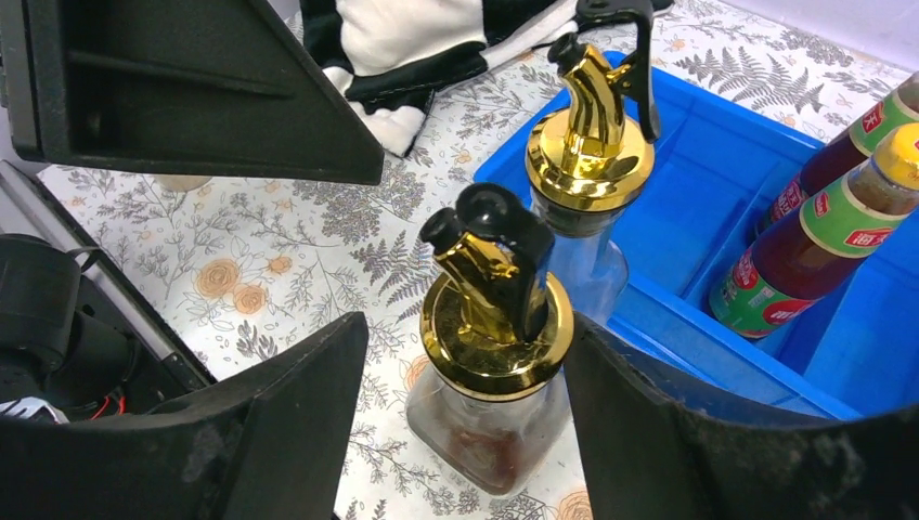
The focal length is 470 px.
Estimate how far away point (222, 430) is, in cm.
6.5
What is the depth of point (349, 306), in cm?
39.8
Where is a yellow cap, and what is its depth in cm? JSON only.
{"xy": [897, 148], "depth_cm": 21.1}
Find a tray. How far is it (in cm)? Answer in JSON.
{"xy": [833, 365], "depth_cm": 35.2}
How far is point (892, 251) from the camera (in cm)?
36.7
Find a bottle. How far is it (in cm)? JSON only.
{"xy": [809, 251], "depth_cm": 26.4}
